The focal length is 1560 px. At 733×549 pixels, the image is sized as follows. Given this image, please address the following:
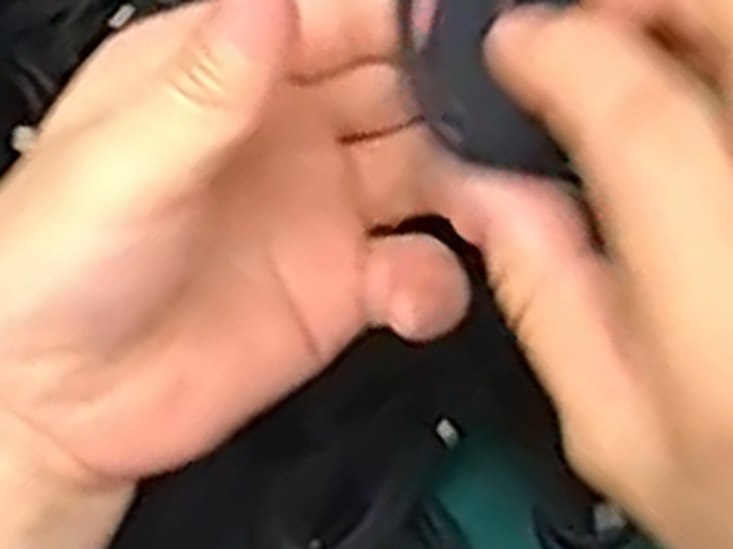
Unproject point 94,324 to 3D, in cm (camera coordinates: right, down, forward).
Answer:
(-5.0, 1.0, 30.0)

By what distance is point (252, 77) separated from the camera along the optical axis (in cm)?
28.3

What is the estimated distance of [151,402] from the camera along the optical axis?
0.315 metres

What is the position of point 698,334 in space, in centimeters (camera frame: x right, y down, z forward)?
(4.7, 0.8, 21.8)

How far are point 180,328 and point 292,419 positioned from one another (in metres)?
0.111

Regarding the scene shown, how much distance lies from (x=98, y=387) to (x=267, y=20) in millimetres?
81

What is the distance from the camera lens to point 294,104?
0.331m

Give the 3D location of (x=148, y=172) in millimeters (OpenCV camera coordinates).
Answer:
(-38, -18, 287)

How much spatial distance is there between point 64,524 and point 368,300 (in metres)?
0.078

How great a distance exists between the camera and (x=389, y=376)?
1.389 feet

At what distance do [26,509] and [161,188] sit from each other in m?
0.076

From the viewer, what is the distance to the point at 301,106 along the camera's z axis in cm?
33.1

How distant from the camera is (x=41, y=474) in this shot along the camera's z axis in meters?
0.318

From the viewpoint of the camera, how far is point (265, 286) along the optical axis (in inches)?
12.85

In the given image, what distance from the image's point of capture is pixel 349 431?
16.61 inches

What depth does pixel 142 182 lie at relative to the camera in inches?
11.32
